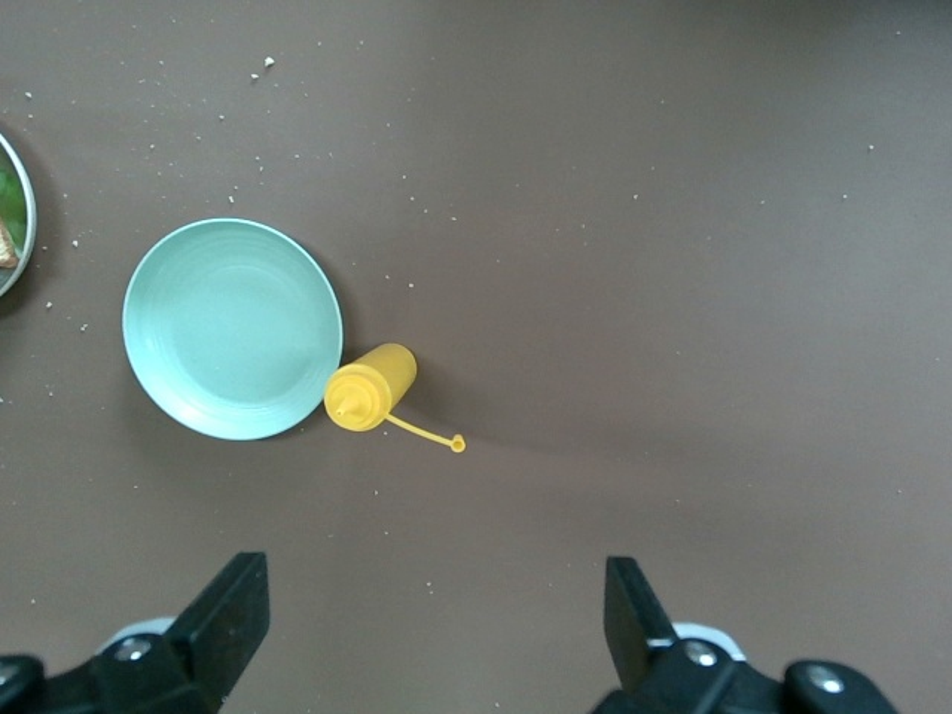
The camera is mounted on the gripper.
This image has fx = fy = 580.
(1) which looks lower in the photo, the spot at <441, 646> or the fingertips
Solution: the spot at <441, 646>
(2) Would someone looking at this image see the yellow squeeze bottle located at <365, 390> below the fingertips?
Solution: no
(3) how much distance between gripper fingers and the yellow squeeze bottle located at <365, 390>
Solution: 9.4 inches
